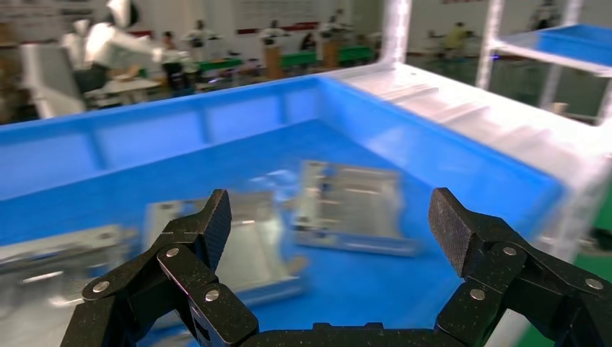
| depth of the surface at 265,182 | 0.35 m. |
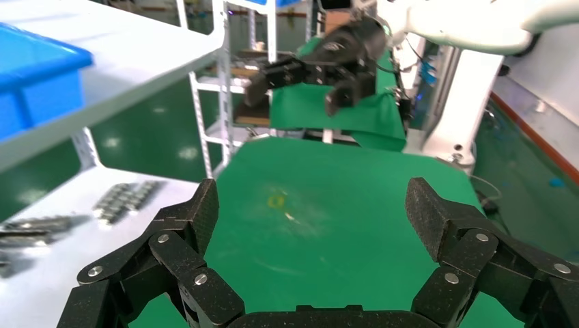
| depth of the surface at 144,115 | 2.92 m. |
